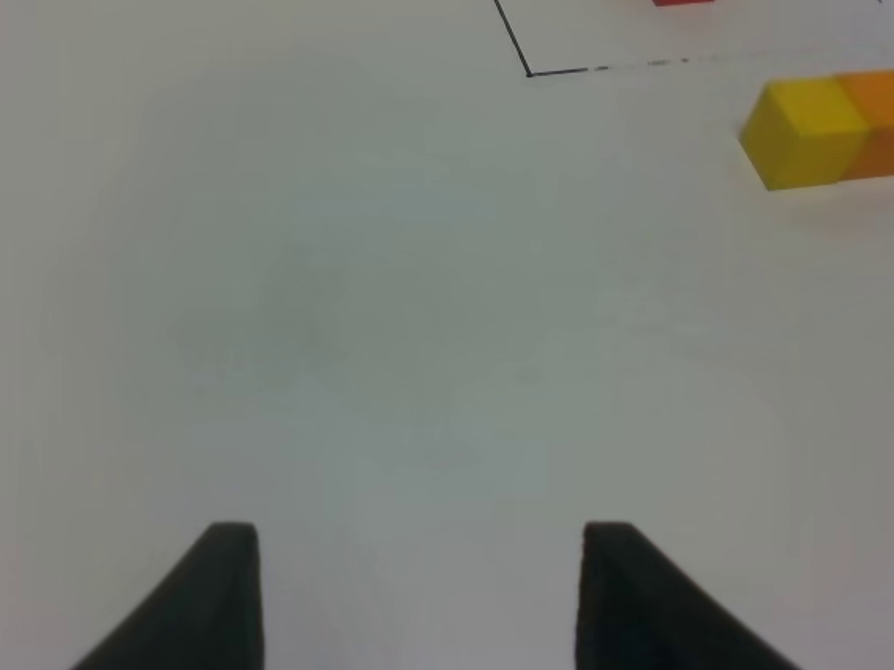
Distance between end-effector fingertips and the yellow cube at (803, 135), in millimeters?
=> 419 mm
